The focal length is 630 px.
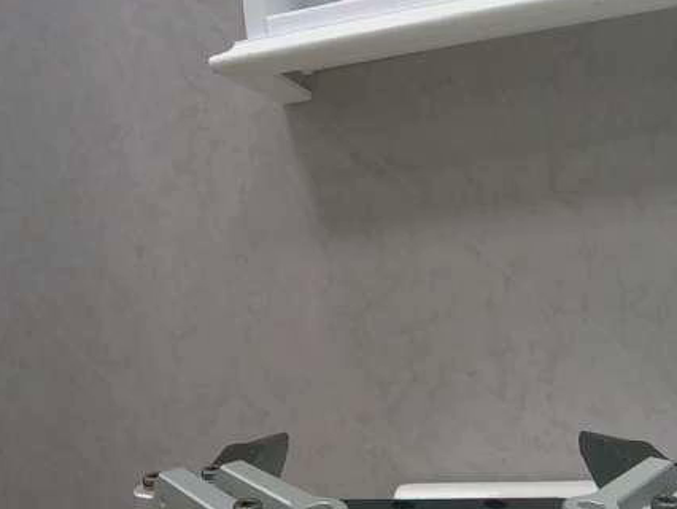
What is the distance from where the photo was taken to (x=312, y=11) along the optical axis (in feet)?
1.611

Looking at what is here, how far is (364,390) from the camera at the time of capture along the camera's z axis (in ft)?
1.939

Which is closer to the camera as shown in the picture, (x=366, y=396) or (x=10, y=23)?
(x=366, y=396)

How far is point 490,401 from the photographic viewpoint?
55.2 cm

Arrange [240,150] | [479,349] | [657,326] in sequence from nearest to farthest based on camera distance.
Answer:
[657,326] < [479,349] < [240,150]

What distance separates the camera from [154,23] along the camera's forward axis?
2.140ft

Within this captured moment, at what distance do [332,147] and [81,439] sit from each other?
42.6 centimetres

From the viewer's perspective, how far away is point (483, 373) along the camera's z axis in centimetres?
55.3

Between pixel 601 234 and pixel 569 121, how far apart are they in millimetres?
100

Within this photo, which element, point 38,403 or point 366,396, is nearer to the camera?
point 366,396

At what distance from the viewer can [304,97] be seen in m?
0.595

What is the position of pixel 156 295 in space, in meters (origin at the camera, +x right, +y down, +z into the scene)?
(-0.186, 0.043, 0.664)

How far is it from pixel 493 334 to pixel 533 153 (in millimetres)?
163

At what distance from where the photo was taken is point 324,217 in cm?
59.9

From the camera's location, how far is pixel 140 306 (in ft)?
2.201

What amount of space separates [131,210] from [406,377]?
0.331m

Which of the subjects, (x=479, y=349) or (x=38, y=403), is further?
(x=38, y=403)

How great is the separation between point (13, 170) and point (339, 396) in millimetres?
432

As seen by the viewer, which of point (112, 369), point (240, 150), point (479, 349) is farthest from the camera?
point (112, 369)

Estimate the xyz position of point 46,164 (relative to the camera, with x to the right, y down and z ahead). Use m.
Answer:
(-0.307, -0.094, 0.702)

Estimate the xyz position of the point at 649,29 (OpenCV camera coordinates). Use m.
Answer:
(0.254, -0.185, 0.500)

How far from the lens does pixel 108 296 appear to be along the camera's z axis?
0.684m

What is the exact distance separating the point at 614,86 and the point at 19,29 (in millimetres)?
601
